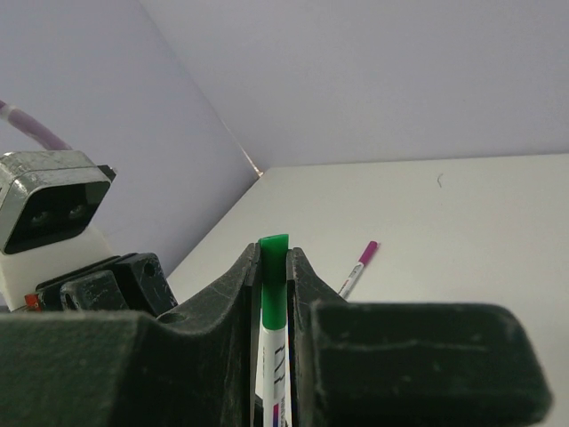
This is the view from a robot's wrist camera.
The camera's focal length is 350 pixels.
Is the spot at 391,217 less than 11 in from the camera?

No.

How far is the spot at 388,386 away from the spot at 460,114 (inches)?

~22.8 in.

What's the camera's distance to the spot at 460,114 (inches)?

~20.7 in.

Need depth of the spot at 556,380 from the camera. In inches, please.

~11.8 in.

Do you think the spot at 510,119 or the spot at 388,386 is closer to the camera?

The spot at 388,386.

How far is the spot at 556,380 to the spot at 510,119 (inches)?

~13.6 in.

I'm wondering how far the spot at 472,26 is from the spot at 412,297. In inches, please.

~13.7 in.

